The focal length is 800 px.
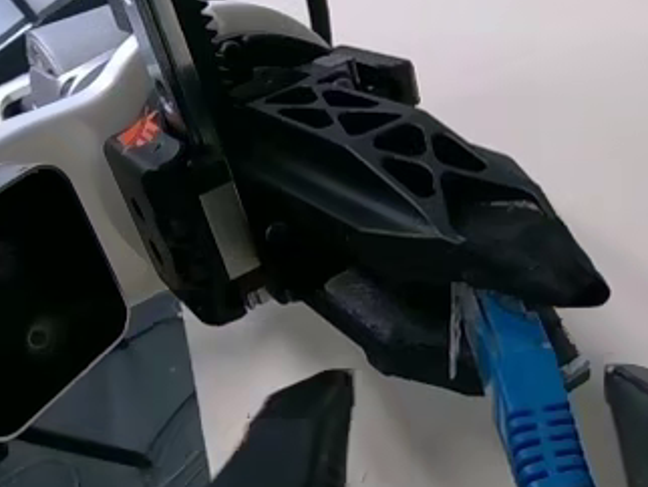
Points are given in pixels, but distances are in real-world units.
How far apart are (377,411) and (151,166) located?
112 mm

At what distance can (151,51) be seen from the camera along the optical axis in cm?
15.3

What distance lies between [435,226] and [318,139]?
3.2 cm

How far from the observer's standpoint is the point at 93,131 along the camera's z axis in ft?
0.657

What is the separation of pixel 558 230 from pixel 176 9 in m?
0.078

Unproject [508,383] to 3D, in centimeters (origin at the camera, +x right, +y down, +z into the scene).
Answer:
(2.7, 2.0, 11.2)

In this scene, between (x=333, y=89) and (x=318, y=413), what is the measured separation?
95 millimetres

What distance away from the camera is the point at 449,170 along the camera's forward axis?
132 mm

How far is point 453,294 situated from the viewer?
13.8cm

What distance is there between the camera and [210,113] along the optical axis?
15.8 centimetres

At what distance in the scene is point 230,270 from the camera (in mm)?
178

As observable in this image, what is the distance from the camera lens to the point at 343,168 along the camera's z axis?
143 millimetres

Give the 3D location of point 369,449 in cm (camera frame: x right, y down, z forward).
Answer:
(1.3, 6.1, 23.0)

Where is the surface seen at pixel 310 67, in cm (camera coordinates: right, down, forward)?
(-0.2, -3.9, 18.3)

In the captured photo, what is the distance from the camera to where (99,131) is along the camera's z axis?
20.1 cm

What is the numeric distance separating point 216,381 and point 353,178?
17.6 cm

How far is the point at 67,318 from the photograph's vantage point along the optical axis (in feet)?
0.553

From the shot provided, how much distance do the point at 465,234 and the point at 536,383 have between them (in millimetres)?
26
